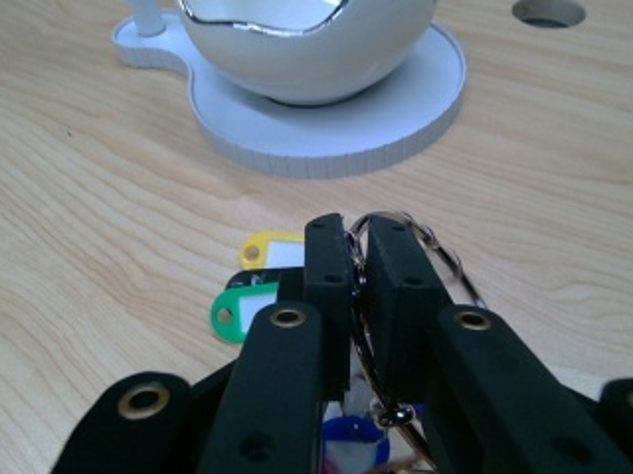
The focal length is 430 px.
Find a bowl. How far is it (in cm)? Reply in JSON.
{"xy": [303, 52], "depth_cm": 18.5}
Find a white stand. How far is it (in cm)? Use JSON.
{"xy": [345, 139], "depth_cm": 22.1}
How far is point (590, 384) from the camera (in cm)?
15.1
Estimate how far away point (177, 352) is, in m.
0.172
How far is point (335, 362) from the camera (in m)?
0.081
